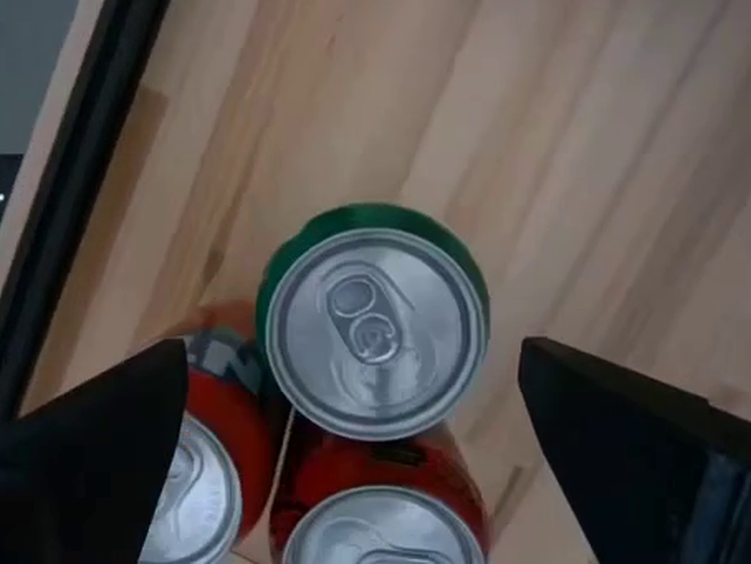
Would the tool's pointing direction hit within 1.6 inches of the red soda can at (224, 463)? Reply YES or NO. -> NO
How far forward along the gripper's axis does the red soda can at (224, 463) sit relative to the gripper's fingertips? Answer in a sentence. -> Projected onto the approach axis, the distance from the fingertips to the red soda can at (224, 463) comes to 1.9 centimetres.
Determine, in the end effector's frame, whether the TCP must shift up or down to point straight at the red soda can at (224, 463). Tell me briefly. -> Move down.
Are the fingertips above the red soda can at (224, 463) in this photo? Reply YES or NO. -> YES.
